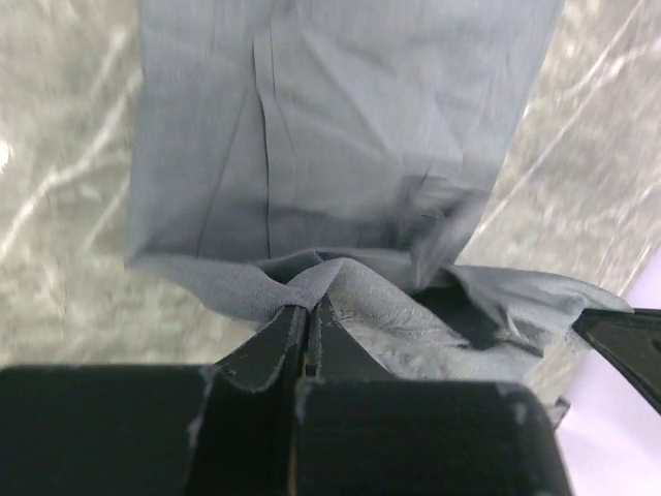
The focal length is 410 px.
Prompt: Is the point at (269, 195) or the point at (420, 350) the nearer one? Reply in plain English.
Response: I'd say the point at (420, 350).

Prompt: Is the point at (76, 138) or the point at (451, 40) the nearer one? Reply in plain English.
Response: I'd say the point at (76, 138).

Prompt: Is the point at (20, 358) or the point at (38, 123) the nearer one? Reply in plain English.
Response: I'd say the point at (38, 123).

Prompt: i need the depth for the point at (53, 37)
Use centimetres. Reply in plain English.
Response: It's 16.6cm away.

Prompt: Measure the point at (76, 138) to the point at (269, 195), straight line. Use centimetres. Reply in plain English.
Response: approx 10.0cm

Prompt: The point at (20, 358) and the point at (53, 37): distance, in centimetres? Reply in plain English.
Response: Roughly 16.5cm in a straight line.

